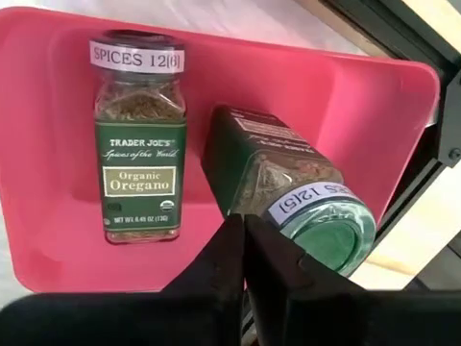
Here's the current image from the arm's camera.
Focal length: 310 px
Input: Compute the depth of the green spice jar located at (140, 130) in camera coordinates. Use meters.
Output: 0.143 m
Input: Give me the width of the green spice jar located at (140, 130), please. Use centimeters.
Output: 4.0 cm
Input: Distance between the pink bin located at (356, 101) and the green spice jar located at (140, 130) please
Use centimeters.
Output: 14.5 cm
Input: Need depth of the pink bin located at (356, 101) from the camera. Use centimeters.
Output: 20.5 cm
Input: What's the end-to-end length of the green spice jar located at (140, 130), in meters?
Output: 0.107 m
